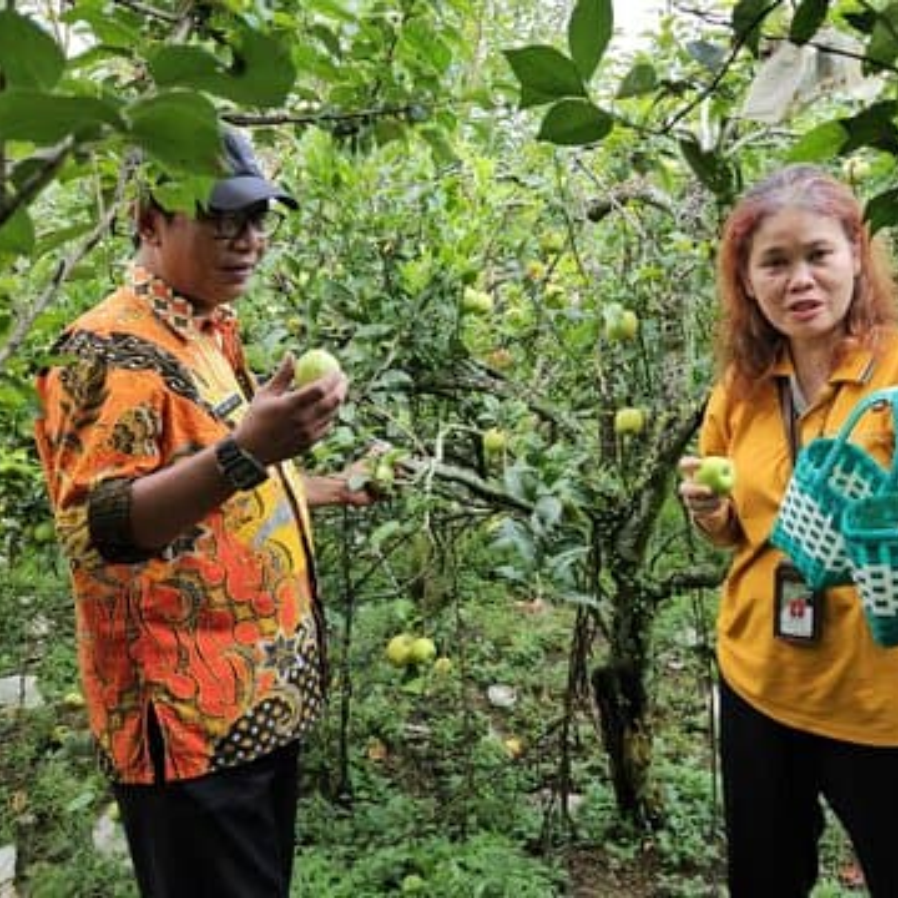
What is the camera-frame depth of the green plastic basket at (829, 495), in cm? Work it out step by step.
Edges: (882, 391), (809, 589)
Real size parallel to the image plane ≈ 29.3 cm
Size in the image = √((882 − 809)² + (589 − 391)²) = 211 px
Focal length ≈ 990 px
Distance = focal length × real size ÷ size in the image = 990 × 29.3 ÷ 211 = 137.5 cm
